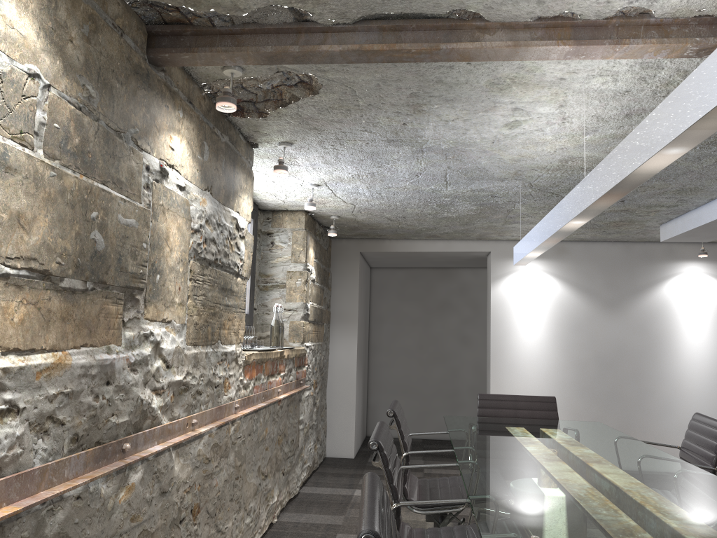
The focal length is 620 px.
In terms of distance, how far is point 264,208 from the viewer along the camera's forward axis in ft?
16.0

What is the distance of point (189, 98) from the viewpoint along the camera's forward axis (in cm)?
238

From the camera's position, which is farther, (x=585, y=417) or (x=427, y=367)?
(x=427, y=367)

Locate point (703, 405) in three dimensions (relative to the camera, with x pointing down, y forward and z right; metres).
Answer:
(1.26, 5.74, 3.19)

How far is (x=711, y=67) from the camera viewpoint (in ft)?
4.03

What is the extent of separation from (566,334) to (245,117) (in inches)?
165

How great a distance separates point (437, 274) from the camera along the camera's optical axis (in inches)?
294

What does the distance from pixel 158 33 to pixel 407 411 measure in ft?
19.5

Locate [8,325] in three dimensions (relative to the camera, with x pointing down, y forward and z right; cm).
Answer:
(12, 135, -76)

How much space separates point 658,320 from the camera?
586cm

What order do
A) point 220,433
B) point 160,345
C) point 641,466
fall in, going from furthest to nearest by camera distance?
1. point 220,433
2. point 641,466
3. point 160,345

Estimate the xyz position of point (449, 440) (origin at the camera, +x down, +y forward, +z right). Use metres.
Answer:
(2.00, 7.25, 1.06)

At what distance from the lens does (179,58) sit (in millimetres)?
2050

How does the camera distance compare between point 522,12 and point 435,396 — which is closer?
point 522,12

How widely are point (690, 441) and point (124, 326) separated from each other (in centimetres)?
269

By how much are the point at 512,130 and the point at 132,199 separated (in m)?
1.79

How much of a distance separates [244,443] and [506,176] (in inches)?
84.5

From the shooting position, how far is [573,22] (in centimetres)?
192

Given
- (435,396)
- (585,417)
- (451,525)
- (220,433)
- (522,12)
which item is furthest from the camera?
(435,396)

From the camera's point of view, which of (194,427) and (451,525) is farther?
(451,525)

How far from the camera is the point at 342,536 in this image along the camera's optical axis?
143 inches

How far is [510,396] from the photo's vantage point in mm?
3832

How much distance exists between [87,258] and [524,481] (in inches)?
59.1
